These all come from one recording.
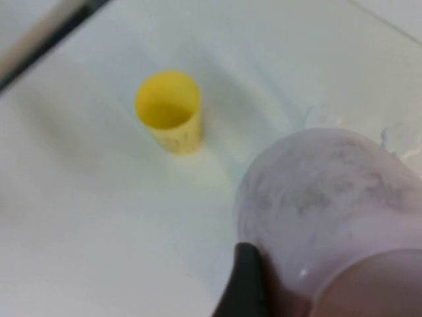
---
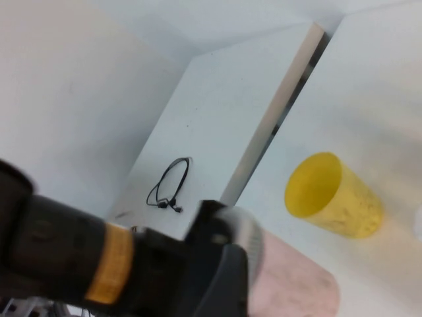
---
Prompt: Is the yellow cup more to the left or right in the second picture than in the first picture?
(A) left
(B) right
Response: B

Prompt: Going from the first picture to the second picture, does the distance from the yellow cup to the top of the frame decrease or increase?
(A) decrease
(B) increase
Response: B

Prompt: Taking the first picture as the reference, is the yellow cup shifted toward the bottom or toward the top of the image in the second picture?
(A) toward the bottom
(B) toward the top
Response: A

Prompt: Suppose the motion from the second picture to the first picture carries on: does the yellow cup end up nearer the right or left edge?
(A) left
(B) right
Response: A

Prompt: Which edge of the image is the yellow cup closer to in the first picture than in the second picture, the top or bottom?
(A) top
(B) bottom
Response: A

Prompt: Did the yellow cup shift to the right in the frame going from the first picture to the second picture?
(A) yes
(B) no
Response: A

